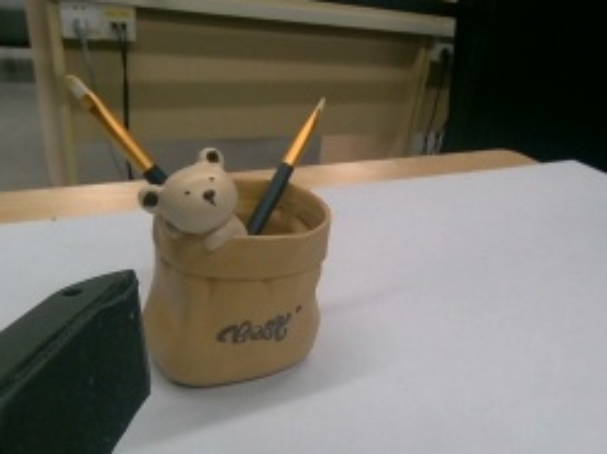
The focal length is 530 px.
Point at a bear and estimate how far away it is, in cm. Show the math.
Position in the image: (193, 202)
Endpoints: (177, 172), (215, 248)
Size in the image = √((215 − 177)² + (248 − 172)²) = 85 px
Actual size ≈ 3.1 cm
Depth = focal length × actual size ÷ size in the image = 530 × 3.1 ÷ 85 = 19.3 cm
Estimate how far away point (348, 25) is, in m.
1.59
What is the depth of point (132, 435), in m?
0.21
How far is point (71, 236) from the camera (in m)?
0.33
